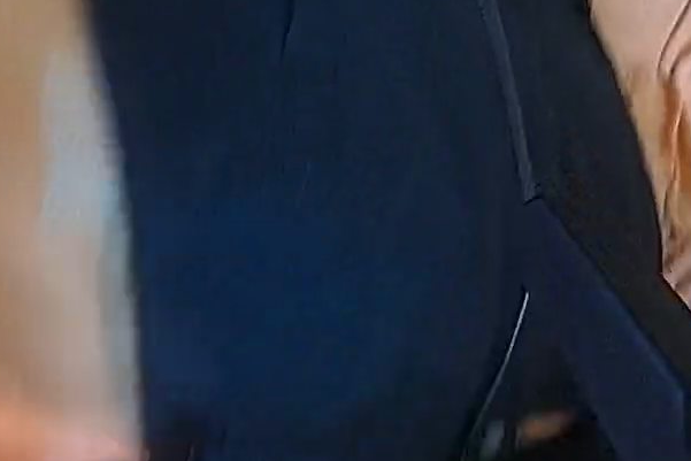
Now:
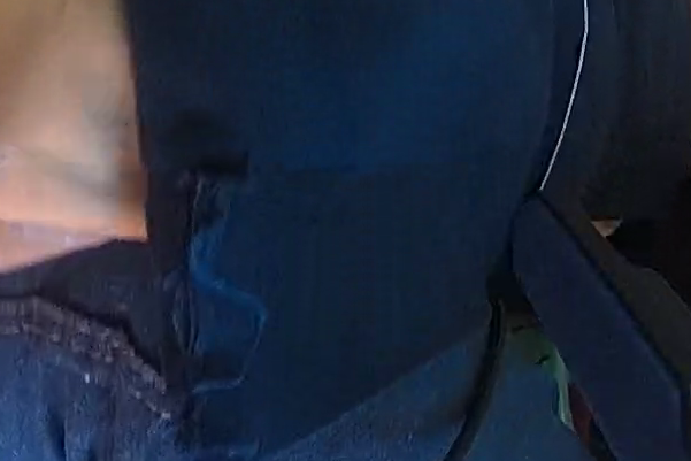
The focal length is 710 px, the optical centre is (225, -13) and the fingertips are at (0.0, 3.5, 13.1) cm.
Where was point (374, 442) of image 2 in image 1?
out of view
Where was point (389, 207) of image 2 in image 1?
[343, 444]
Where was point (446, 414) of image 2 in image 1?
out of view
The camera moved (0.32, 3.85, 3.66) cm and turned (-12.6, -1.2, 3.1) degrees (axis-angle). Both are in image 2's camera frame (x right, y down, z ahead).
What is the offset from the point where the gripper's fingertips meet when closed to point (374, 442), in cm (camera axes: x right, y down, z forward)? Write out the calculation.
Same point in image 1: out of view, so can't triangulate
Estimated depth ≈ 14.8 cm
Right of the camera ≈ 3.7 cm
Down from the camera ≈ 11.4 cm
Offset = (right, down, depth) - fingertips = (3.7, 11.4, 14.8) - (0.0, 3.5, 13.1) = (3.7, 7.9, 1.7) cm
Between the fingers? no
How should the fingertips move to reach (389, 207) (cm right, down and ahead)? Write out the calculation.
Same point in image 1: (343, 444)
Lens distortion: too large to triangulate
Estimated depth ≈ 17.2 cm
Right of the camera ≈ 4.2 cm
Down from the camera ≈ 5.6 cm
Offset = (right, down, depth) - fingertips = (4.2, 5.6, 17.2) - (0.0, 3.5, 13.1) = (4.2, 2.1, 4.1) cm
Between the fingers? no
